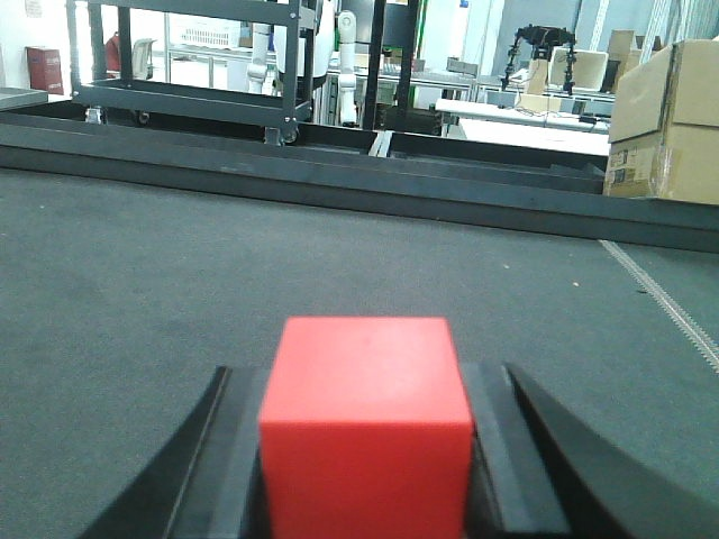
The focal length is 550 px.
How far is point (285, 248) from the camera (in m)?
0.785
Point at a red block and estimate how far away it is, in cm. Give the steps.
Location: (367, 423)
Edge pixels: (260, 428), (473, 428)
Size in the image = 473 - 260 = 213 px
Actual size ≈ 3.2 cm
Distance = focal length * actual size / size in the image = 550 * 3.2 / 213 = 8.3 cm
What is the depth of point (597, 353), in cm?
59.8
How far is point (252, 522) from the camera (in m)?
0.076
